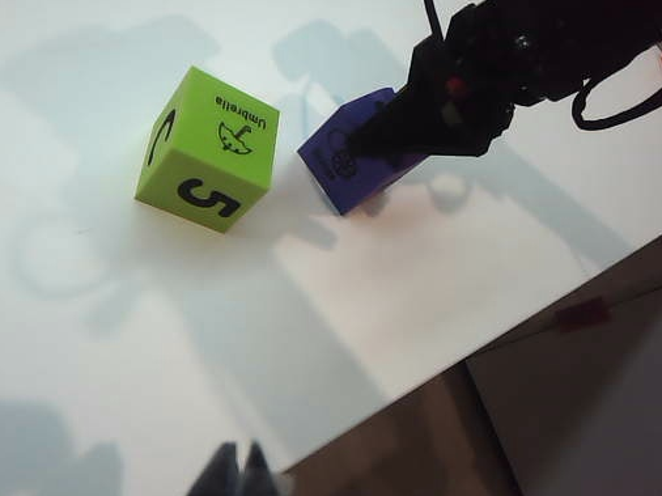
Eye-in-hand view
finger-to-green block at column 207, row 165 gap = 183 mm
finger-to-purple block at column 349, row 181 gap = 272 mm
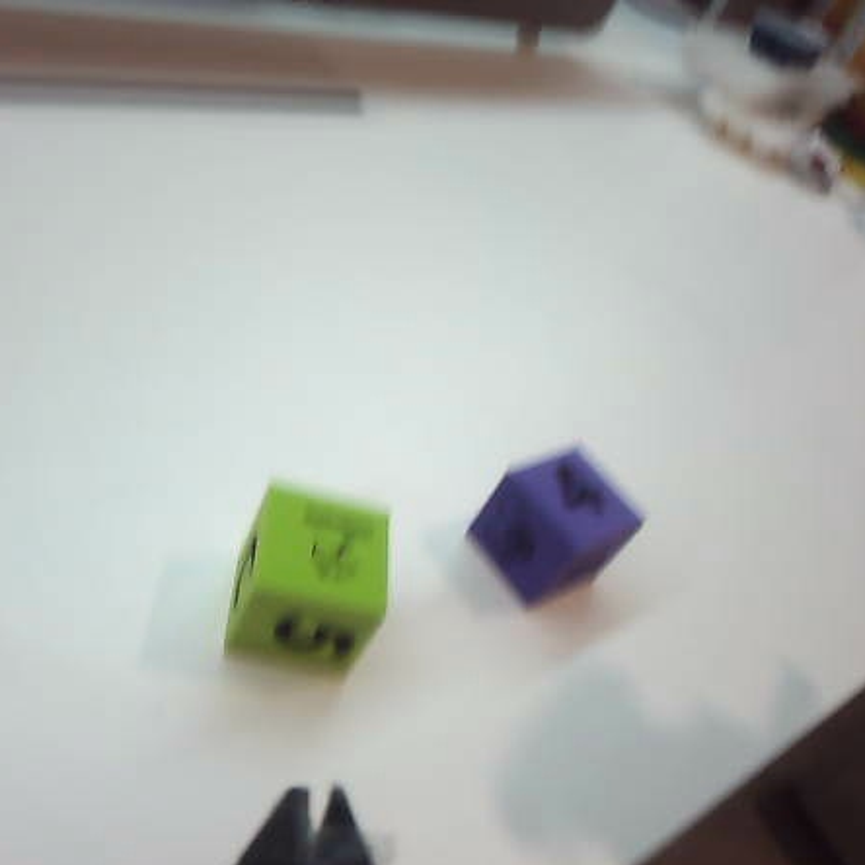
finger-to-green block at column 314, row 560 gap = 230 mm
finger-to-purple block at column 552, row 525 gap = 303 mm
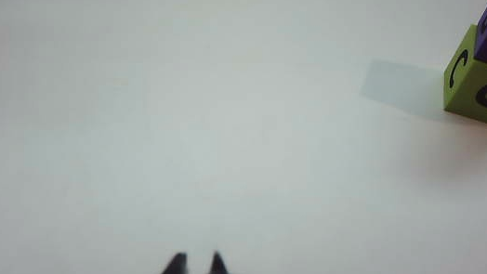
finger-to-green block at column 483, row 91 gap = 282 mm
